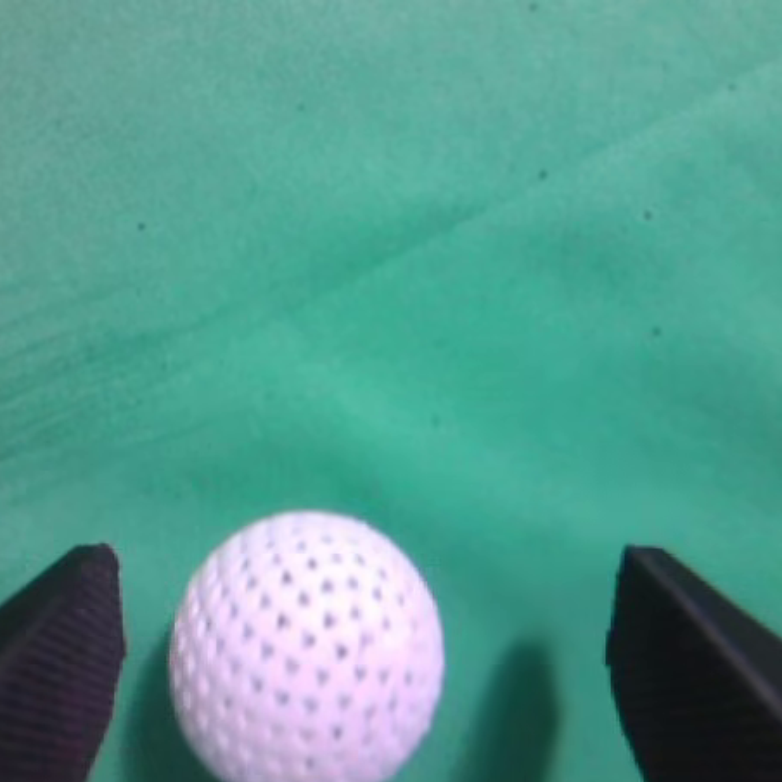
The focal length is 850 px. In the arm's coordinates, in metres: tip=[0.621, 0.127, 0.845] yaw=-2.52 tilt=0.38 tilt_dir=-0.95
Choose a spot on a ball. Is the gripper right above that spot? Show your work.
Ball: at (307, 644)
Spot straight below the gripper: (374, 611)
Offset right in the picture ≈ -0.009 m
Offset up in the picture ≈ -0.002 m
Picture right, in the arm's axes = (cos(yaw), sin(yaw)) = (cos(-2.52), sin(-2.52)) = (-0.813, -0.582)
Picture up, in the arm's axes = (-sin(yaw), cos(yaw)) = (0.582, -0.813)
Move = offset right × picture right + offset up × picture up = -0.009 × (-0.813, -0.582) + (-0.002) × (0.582, -0.813) = (0.006, 0.007) m
New position = tip + move = (0.621, 0.127) + (0.006, 0.007) = (0.627, 0.134) m
Length of the move = √(0.006² + 0.007²) = 0.009 m
Lined up (within 0.02 m)? 0.009 < 0.02, so yes
